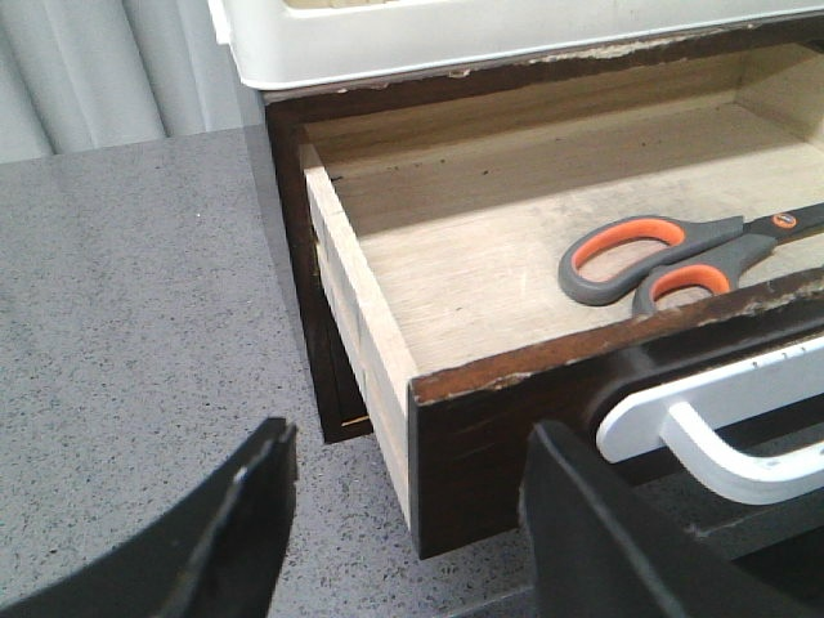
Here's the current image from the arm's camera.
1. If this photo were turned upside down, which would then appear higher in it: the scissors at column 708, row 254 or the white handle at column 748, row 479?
the white handle
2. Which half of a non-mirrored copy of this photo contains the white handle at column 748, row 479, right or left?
right
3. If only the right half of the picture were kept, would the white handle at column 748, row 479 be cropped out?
no
